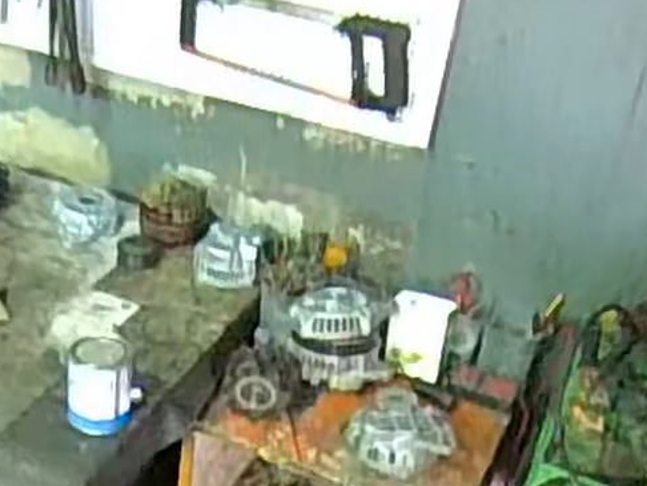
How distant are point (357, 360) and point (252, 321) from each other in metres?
0.21

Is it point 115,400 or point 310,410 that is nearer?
point 115,400

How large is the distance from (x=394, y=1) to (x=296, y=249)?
422 mm

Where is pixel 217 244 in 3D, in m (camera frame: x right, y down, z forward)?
(-0.178, 0.002, 1.764)

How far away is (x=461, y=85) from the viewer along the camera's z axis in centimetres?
168.1

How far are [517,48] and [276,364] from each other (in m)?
0.60

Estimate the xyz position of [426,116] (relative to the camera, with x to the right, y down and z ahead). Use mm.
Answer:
(162, -199, 1704)

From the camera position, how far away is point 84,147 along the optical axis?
2.00 meters

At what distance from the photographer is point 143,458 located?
1424mm

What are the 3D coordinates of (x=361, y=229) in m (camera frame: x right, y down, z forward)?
(0.065, -0.022, 1.851)

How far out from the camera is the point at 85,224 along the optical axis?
5.995 feet

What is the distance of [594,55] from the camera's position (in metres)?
1.62

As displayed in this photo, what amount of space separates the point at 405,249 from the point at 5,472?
2.594ft

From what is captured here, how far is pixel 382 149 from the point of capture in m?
1.77

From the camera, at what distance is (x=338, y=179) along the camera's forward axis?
183.0 cm

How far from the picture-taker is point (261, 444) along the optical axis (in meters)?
1.52

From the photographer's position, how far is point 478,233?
176.2 cm

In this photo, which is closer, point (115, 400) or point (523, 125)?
point (115, 400)

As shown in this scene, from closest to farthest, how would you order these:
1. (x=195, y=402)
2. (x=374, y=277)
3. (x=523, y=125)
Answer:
(x=195, y=402) → (x=523, y=125) → (x=374, y=277)

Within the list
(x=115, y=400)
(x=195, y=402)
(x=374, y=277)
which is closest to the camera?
(x=115, y=400)

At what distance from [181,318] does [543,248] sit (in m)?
0.60

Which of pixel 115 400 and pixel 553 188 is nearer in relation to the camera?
pixel 115 400

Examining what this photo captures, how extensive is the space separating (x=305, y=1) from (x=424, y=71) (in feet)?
0.70
